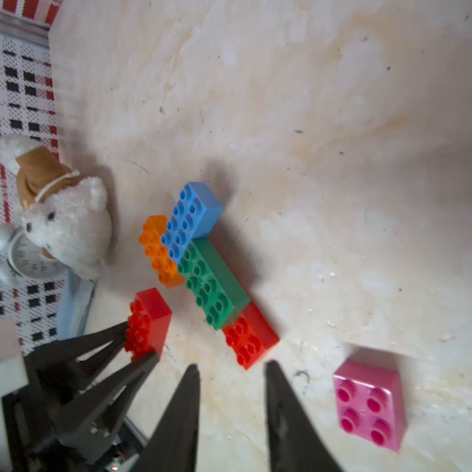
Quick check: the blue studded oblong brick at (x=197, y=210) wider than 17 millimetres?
yes
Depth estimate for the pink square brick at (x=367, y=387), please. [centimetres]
I'd estimate 15 centimetres.
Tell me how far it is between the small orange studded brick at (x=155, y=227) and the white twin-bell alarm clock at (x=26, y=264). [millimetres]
About 408 millimetres, straight-line.
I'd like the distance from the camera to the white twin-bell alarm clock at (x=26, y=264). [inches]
It's roughly 20 inches from the lens.
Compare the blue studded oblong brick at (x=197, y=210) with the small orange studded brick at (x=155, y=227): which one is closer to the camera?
The blue studded oblong brick, it seems.
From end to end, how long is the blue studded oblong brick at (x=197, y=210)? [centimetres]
close to 7 centimetres
